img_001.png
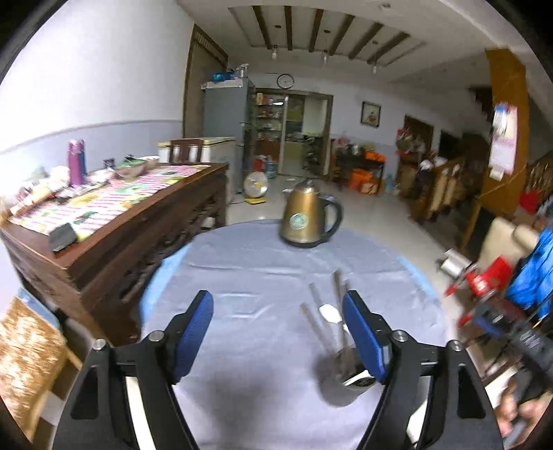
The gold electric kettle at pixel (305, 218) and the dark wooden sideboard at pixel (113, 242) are 56.9 cm apart.
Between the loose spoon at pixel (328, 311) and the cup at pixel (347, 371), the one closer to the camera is the cup.
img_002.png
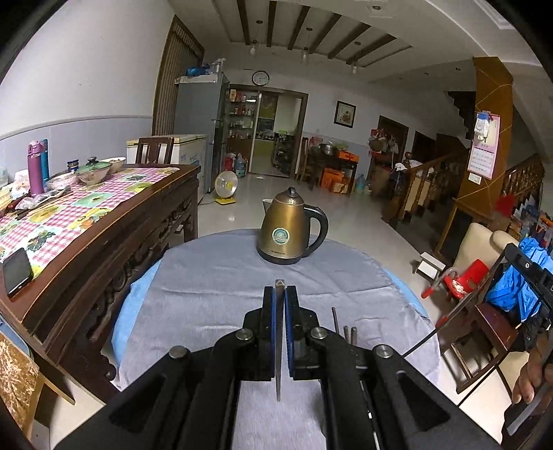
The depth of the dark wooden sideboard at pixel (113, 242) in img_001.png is 35.1 cm.
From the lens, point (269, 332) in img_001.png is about 41.9 cm away.
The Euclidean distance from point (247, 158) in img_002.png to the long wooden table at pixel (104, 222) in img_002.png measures 457.8 cm.
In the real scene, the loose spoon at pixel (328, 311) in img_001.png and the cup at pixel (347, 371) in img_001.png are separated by 22.3 cm, point to point.
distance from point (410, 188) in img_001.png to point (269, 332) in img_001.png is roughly 495.5 cm
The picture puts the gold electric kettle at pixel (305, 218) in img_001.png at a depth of 70.3 cm.
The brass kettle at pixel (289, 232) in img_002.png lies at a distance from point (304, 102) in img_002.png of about 449.2 cm.
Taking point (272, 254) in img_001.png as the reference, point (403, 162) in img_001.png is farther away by 362.3 cm.
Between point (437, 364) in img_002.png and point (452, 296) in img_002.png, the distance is 171.5 cm.
